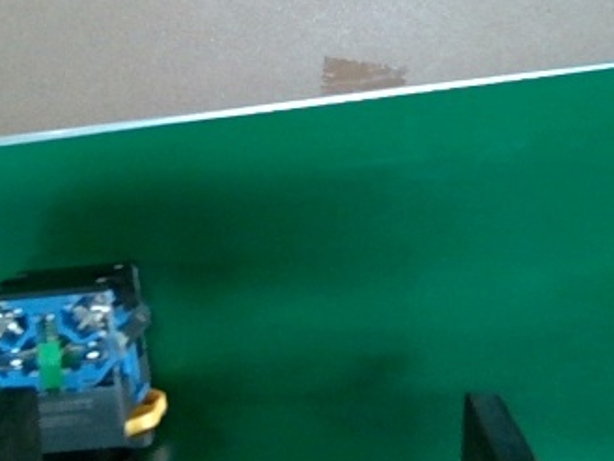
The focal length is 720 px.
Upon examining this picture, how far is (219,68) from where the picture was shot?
0.250m

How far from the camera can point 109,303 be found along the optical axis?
17.3cm

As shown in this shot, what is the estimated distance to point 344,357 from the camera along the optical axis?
0.650 ft

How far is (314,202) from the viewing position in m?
0.190

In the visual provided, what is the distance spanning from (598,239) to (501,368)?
4.3cm

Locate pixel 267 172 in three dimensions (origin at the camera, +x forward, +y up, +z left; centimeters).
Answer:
(18.8, 1.5, 1.0)

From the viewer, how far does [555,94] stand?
0.184 metres

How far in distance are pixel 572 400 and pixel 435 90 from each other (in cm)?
9.1

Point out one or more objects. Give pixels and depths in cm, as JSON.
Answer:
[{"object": "button", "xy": [60, 359], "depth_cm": 17.2}]

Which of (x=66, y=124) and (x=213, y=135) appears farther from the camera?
(x=66, y=124)

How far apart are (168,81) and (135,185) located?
0.074 meters

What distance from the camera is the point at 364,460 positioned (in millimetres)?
203

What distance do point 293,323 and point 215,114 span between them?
59 mm

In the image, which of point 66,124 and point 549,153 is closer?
point 549,153

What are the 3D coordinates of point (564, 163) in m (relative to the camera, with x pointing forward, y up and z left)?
(0.188, 0.018, -0.067)

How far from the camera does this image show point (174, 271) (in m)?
0.193

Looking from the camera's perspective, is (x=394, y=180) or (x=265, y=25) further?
(x=265, y=25)

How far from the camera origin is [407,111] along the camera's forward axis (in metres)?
0.185
